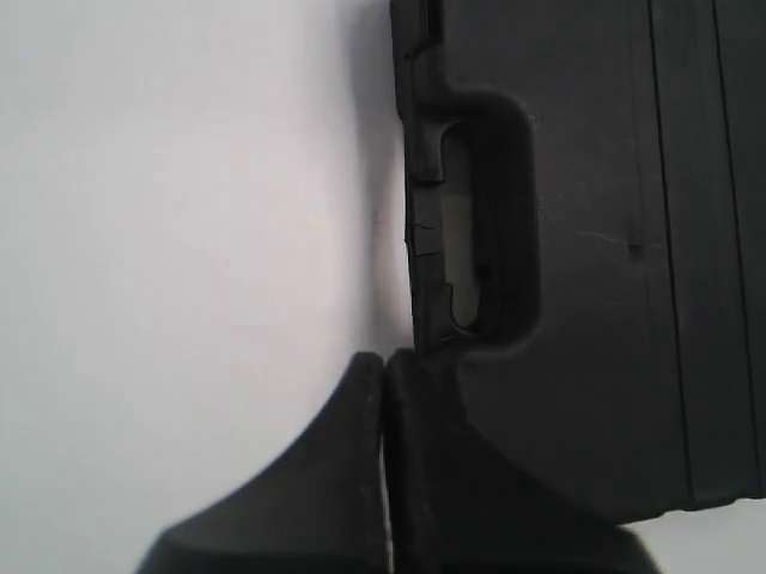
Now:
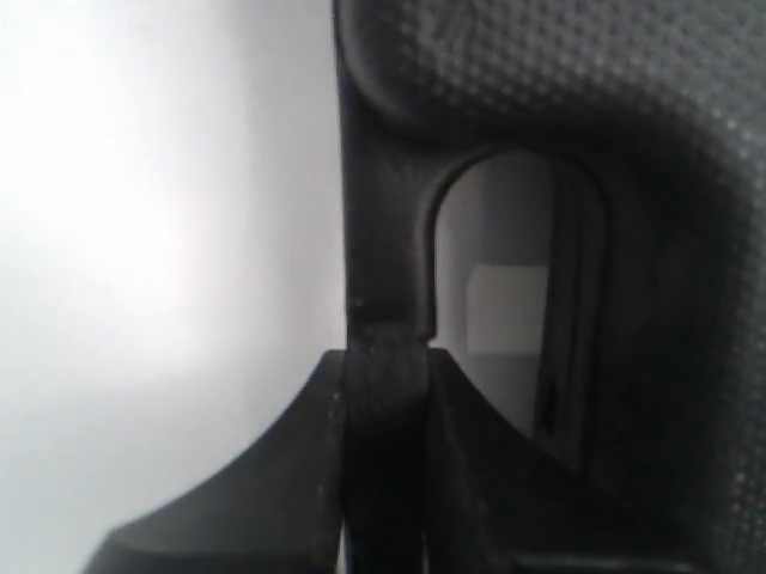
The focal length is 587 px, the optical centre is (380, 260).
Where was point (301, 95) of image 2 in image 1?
[255, 147]
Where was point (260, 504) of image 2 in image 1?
on the gripper
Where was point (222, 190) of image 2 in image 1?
[214, 184]
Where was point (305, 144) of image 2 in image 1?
[255, 168]
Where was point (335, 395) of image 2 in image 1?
on the gripper
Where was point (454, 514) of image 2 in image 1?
on the gripper
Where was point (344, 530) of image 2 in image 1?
on the gripper
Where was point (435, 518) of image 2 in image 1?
on the gripper
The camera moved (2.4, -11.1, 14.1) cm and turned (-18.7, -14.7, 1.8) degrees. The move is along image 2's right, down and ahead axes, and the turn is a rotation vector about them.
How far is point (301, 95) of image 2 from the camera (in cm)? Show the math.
Same point in image 1: (255, 147)
Lens distortion: small
With the camera's turn undone = (255, 147) rotated by (18.7, 14.7, -1.8) degrees = (396, -67)
Disparity in y = -67 − 95 = -162 px
Pixels from centre = -67 − 260 = -327 px
Depth = (focal length × move down − pixels from centre × move ahead) / disparity = (587 × (-11.1) − (-327) × 14.1) / (-162) = (-6515.7 − (-4610.7)) / (-162) = -1905 / (-162) = 11.8 cm
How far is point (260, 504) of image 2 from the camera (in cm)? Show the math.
Same point in image 1: it moves with the camera, so can't triangulate
Depth by eye ≈ 6.4 cm
